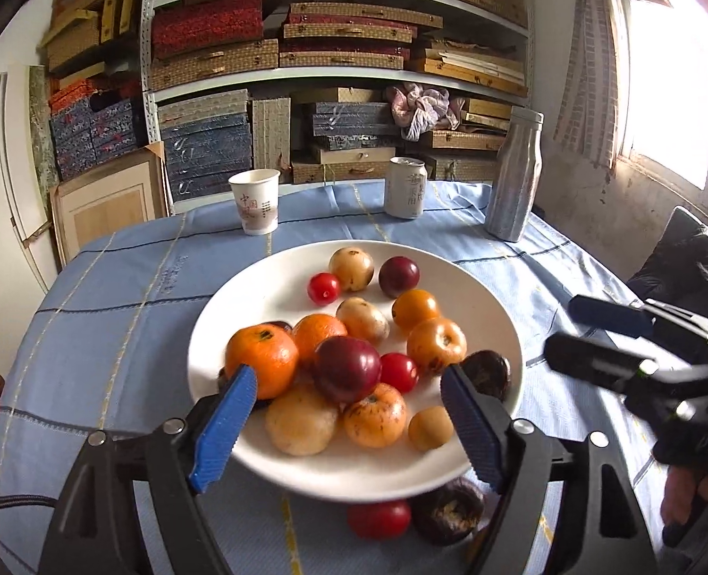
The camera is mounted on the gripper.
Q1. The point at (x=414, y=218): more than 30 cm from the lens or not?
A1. Yes.

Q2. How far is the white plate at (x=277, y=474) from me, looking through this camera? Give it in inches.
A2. Around 4.8 in.

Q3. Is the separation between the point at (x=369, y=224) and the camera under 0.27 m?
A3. No.

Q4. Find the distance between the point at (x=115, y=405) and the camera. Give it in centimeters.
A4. Around 16.8 cm.

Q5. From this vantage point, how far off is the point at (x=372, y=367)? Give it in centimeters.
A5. Around 15.2 cm.

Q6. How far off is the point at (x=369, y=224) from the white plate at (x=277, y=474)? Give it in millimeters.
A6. Around 365 mm.

